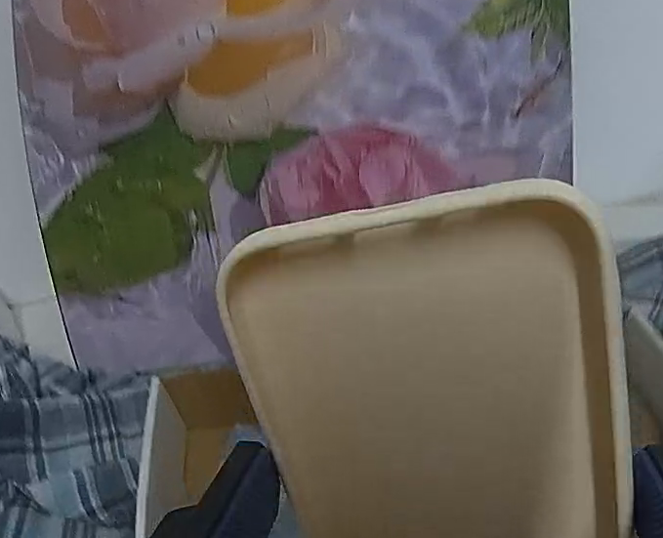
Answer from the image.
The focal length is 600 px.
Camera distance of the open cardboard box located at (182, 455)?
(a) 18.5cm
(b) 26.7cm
(b)
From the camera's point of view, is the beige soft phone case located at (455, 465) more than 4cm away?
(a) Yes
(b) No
(a)
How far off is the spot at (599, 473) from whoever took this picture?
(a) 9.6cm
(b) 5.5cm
(a)
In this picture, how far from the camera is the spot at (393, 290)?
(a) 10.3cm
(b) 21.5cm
(a)
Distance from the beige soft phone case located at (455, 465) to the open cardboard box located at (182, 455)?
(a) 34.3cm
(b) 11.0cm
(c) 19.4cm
(c)
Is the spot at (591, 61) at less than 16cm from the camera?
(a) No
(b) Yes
(a)
